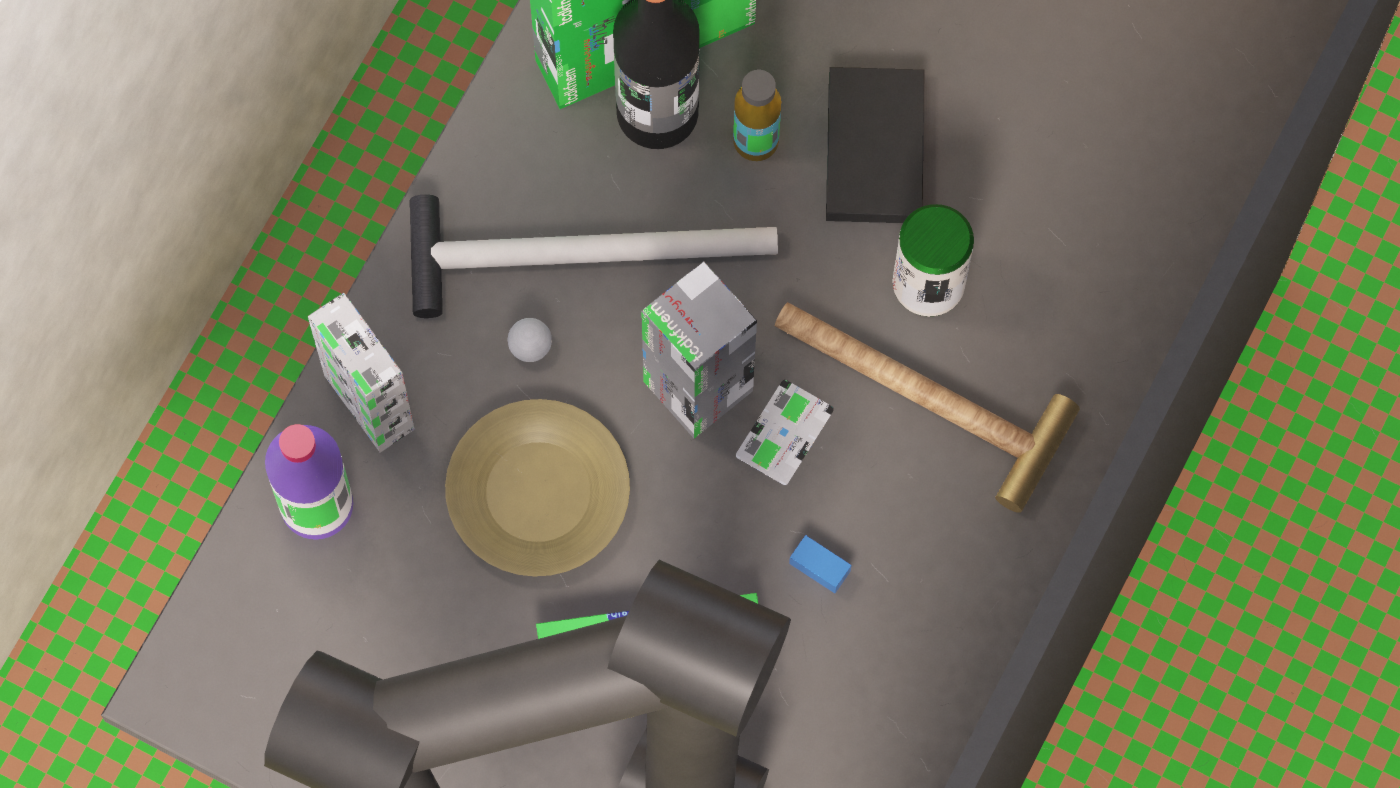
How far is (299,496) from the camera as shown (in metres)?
3.376

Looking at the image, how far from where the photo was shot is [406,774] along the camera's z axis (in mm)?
2935

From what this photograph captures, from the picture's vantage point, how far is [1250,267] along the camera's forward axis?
3233 millimetres

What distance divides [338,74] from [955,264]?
48.23 inches

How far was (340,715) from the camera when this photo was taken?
293.6 cm

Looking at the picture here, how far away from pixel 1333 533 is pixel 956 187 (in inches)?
37.87

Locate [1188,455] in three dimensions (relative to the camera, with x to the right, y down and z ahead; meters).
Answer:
(0.539, 0.068, 4.339)

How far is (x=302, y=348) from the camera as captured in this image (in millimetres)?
4435

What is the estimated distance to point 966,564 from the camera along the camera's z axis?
3.499 meters

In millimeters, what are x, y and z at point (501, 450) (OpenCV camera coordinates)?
(-178, 51, 3523)

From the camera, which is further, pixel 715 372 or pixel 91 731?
pixel 91 731

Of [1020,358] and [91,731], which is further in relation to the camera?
[91,731]

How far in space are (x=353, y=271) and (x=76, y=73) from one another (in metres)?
0.865

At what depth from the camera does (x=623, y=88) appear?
11.534ft

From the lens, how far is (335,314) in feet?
11.125

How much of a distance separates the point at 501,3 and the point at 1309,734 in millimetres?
1247

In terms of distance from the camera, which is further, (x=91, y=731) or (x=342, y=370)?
(x=91, y=731)
